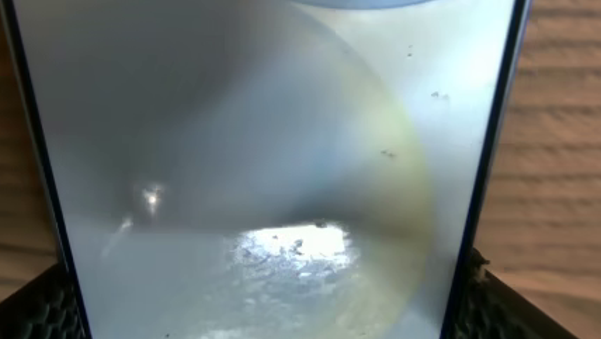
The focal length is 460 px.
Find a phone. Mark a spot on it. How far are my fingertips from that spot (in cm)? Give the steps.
Where the fingertips would meet: pixel (242, 289), depth: about 9.5 cm
Phone: pixel (266, 20), depth: about 6.7 cm
Forward = object depth - fingertip depth = 6.7 - 9.5 = -2.8 cm
Right of the fingertips: about 0.4 cm
Down from the fingertips: about -4.9 cm
Distance = sqrt(forward^2 + right^2 + down^2) = sqrt((-2.8)^2 + 0.4^2 + (-4.9)^2) = 5.7 cm
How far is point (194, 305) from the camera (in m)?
0.09
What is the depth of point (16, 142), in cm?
8.3
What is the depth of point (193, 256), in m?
0.08
